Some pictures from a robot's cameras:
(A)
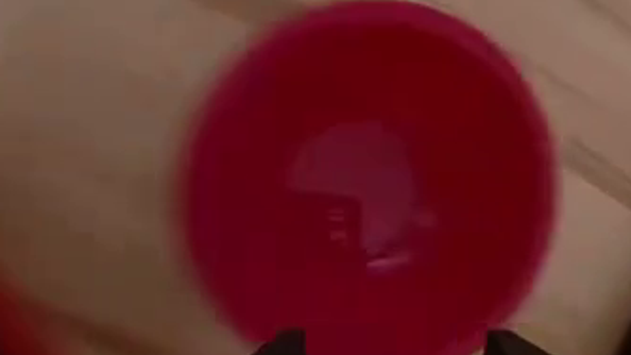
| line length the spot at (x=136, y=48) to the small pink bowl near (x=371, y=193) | 3.8 inches. |
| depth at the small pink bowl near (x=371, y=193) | 8.2 inches. |
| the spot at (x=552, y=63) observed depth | 9.5 inches. |
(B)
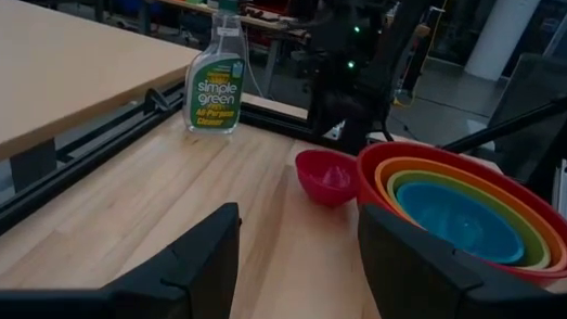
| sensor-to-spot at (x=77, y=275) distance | 13.2 inches. |
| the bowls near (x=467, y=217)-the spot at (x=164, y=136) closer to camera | The bowls near (x=467, y=217). |
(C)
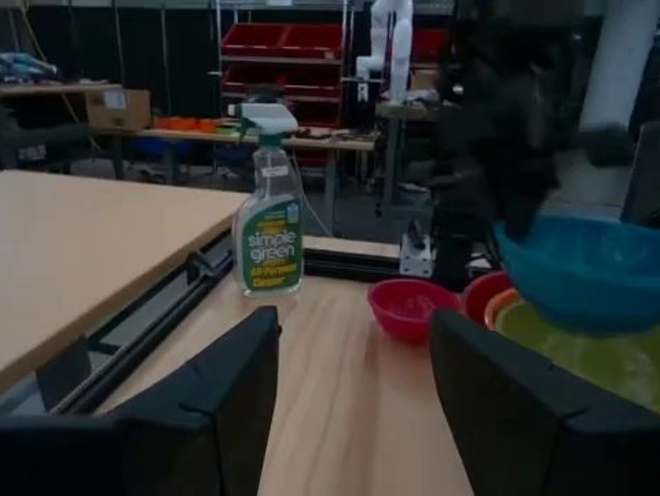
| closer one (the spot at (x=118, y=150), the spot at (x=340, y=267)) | The spot at (x=340, y=267). |
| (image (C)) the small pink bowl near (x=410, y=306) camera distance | 23.9 inches. |
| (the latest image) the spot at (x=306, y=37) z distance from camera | 133.8 inches. |
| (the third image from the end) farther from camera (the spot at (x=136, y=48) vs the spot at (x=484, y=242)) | The spot at (x=136, y=48). |
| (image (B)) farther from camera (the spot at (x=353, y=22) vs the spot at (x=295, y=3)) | The spot at (x=295, y=3). |
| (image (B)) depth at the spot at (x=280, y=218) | 19.3 inches. |
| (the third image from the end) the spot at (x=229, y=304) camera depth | 7.1 inches. |
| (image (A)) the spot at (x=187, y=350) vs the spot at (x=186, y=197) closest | The spot at (x=186, y=197). |
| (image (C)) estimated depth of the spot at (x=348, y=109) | 133.3 inches. |
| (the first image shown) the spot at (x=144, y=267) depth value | 8.8 inches. |
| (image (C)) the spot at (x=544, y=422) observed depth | 2.5 inches. |
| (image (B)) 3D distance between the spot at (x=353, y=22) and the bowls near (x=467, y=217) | 12.3 inches. |
